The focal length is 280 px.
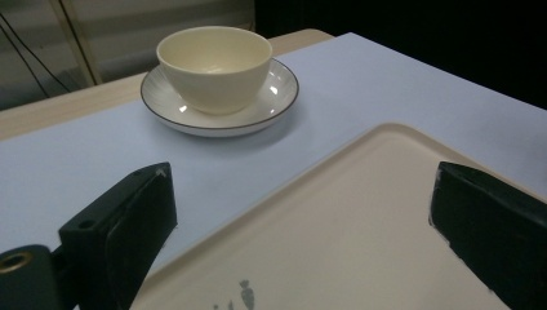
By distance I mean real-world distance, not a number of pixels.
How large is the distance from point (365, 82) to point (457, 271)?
28.3 centimetres

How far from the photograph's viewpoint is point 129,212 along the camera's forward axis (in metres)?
0.066

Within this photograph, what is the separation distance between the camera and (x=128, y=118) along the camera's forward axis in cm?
31.9

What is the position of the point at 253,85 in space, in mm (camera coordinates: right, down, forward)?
(-21, -72, 292)

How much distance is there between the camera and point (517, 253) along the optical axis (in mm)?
64

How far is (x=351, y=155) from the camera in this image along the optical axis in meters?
0.291

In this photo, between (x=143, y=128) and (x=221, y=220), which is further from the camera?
(x=143, y=128)

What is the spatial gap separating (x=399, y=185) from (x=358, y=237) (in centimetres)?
7.8

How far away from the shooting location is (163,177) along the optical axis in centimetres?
8.2

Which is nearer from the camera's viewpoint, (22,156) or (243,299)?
(243,299)

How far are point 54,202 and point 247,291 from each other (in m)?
0.180

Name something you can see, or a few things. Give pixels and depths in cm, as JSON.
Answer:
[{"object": "cup", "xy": [214, 63], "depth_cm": 35.8}]

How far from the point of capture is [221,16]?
5.165 ft

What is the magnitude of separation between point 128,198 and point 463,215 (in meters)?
0.088

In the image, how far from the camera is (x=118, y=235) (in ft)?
0.202

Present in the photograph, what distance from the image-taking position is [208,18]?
1.533 m

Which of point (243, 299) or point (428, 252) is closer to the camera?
point (243, 299)

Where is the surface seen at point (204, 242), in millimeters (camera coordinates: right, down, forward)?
(-50, 63, 202)
